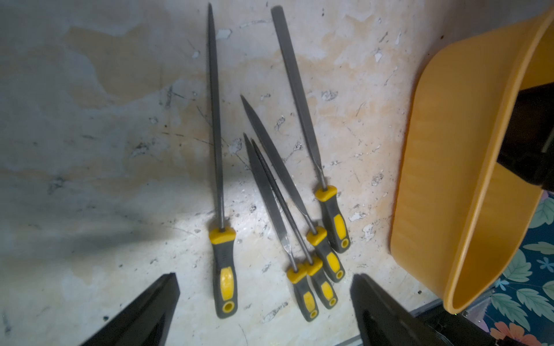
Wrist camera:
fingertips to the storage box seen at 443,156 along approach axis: 0.087 m
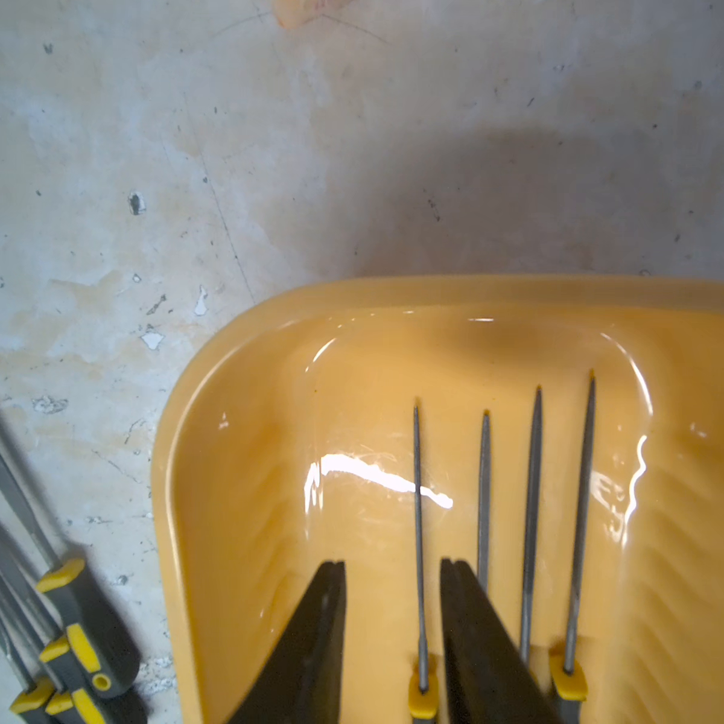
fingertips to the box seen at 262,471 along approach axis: 0.050 m
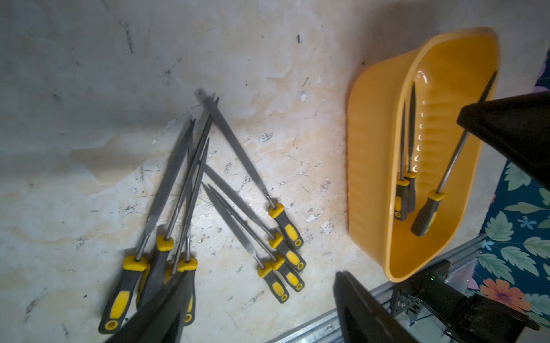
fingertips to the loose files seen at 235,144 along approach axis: 0.099 m
